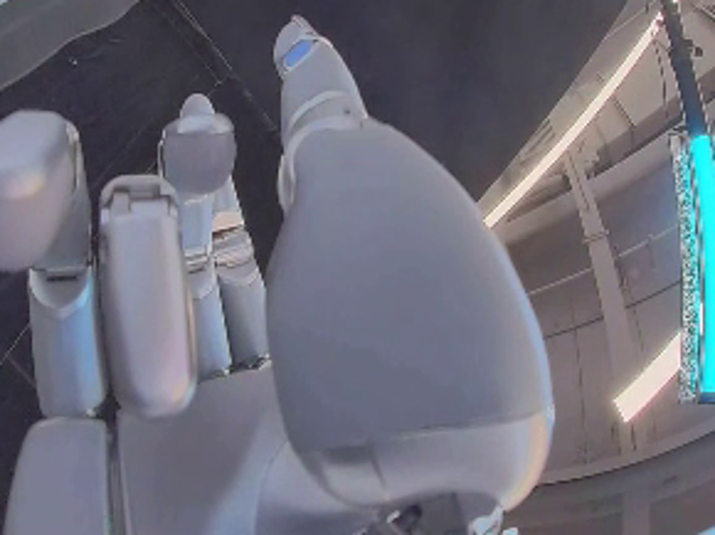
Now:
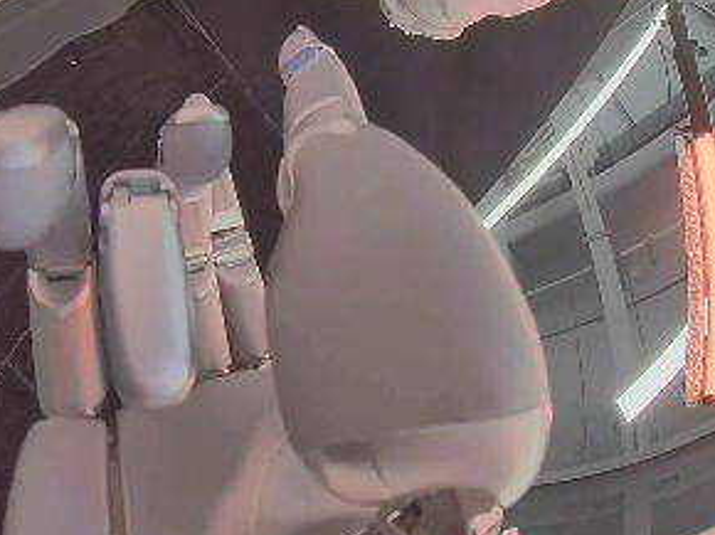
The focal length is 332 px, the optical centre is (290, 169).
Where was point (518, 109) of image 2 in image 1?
[516, 109]
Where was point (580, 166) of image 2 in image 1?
[579, 167]
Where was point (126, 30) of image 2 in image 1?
[127, 31]
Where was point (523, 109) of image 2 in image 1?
[521, 109]
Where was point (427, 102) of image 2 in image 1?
[425, 102]
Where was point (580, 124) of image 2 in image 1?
[579, 124]
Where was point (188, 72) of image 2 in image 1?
[188, 73]
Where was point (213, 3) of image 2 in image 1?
[212, 5]
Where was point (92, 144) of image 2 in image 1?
[92, 144]
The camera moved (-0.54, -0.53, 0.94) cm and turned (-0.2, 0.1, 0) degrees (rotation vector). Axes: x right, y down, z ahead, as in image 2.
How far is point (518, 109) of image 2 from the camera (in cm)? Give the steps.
Same point in image 1: (516, 109)
Lens distortion: too large to triangulate
Estimated depth ≈ 101.2 cm
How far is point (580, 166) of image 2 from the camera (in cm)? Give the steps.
Same point in image 1: (579, 167)
Lens distortion: too large to triangulate
Estimated depth ≈ 193.9 cm
